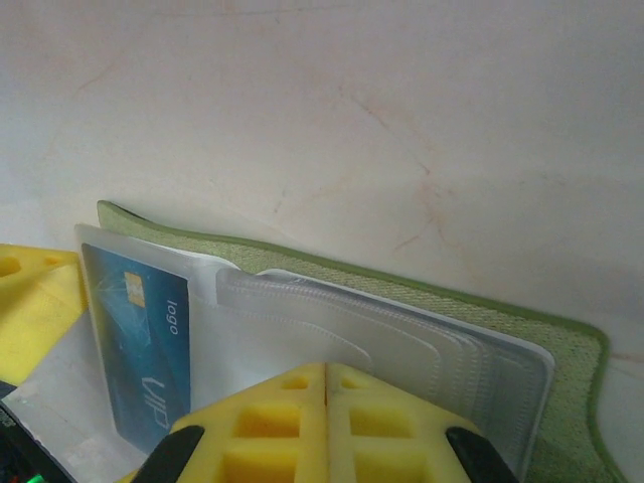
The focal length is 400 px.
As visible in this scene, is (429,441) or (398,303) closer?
(429,441)

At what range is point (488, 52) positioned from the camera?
6.5 centimetres

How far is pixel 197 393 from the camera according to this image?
12.5cm

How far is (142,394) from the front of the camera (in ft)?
0.474

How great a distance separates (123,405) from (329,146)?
138 mm

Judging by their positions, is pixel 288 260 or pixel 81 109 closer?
pixel 288 260

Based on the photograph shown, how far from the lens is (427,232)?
0.080 meters

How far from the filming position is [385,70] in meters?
0.076

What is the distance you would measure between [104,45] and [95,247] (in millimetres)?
66

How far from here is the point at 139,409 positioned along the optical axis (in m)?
0.149

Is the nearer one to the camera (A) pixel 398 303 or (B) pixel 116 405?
(A) pixel 398 303

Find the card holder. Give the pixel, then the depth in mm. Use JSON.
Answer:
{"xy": [569, 403], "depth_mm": 72}

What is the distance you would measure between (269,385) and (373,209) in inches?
1.66

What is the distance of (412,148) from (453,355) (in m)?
0.043

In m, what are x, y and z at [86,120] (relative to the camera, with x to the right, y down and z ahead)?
(-0.084, -0.043, 0.140)

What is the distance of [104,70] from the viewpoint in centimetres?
12.6

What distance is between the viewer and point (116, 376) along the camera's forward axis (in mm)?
153

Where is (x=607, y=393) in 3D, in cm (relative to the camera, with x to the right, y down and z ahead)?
(5.0, 2.7, 6.8)
